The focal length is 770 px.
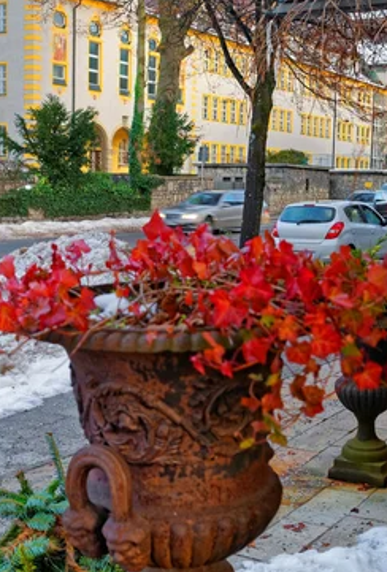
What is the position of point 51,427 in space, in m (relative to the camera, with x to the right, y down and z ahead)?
(-1.05, 1.05, 5.86)

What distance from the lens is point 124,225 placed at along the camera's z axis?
83.1ft

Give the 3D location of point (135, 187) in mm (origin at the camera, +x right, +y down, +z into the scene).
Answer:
(-2166, -3694, 29028)

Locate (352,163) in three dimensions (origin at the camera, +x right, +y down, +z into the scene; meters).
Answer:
(11.64, -8.92, 55.64)

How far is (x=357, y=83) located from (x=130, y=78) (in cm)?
3408

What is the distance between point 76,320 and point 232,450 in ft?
1.62

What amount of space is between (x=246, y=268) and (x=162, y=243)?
1.20ft

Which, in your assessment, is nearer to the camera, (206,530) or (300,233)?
(206,530)

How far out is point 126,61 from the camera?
38.0 metres

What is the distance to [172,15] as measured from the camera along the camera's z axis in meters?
13.8

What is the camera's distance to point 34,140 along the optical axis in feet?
85.3

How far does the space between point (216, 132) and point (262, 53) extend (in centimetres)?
3966

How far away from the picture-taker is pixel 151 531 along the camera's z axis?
6.02ft

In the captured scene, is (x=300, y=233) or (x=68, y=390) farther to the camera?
(x=300, y=233)

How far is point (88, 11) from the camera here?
35.4 m

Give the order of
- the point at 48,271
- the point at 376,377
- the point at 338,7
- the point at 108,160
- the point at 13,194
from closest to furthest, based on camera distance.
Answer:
1. the point at 376,377
2. the point at 48,271
3. the point at 338,7
4. the point at 13,194
5. the point at 108,160

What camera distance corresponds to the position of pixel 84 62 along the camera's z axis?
117ft

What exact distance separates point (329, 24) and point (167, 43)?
56.7ft

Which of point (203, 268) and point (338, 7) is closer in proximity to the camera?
point (203, 268)

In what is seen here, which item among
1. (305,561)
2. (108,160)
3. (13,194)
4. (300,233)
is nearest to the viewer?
(305,561)

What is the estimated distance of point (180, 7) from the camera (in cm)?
1288

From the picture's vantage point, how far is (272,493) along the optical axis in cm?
205

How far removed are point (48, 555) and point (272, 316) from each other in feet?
5.27
